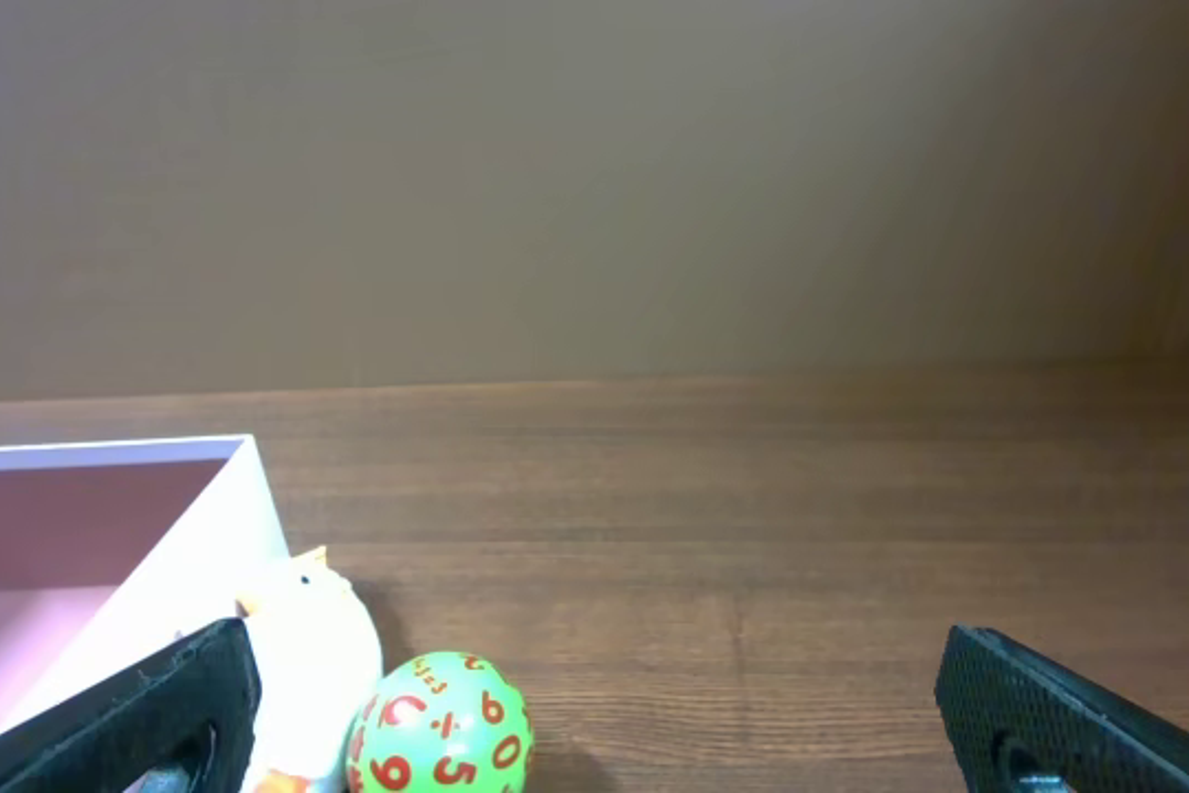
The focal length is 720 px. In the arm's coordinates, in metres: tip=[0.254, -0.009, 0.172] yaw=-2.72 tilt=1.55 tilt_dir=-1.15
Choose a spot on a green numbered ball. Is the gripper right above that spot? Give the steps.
Green numbered ball: at (441, 728)
Where the gripper would land: below the image
Error right in the image ≈ -0.063 m
Error up in the image ≈ 0.095 m
Image right, in the arm's axes = (cos(yaw), sin(yaw)) = (cos(-2.72), sin(-2.72)) = (-0.912, -0.409)
Image up, in the arm's axes = (-sin(yaw), cos(yaw)) = (0.409, -0.912)
Move = error right * image right + error up * image up = -0.063 * (-0.912, -0.409) + 0.095 * (0.409, -0.912) = (0.096, -0.061) m
New position = tip + move = (0.254, -0.009) + (0.096, -0.061) = (0.350, -0.070) m
Distance to move = sqrt(0.096^2 + (-0.061)^2) = 0.114 m
Lined up (within 0.02 m)? 0.114 >= 0.02, so no
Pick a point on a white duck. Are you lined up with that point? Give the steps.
White duck: at (307, 659)
Where the gripper would land: below the image
Error right in the image ≈ -0.123 m
Error up in the image ≈ 0.130 m
Image right, in the arm's axes = (cos(yaw), sin(yaw)) = (cos(-2.72), sin(-2.72)) = (-0.912, -0.409)
Image up, in the arm's axes = (-sin(yaw), cos(yaw)) = (0.409, -0.912)
Move = error right * image right + error up * image up = -0.123 * (-0.912, -0.409) + 0.130 * (0.409, -0.912) = (0.165, -0.068) m
New position = tip + move = (0.254, -0.009) + (0.165, -0.068) = (0.419, -0.077) m
Distance to move = sqrt(0.165^2 + (-0.068)^2) = 0.178 m
Lined up (within 0.02 m)? 0.178 >= 0.02, so no
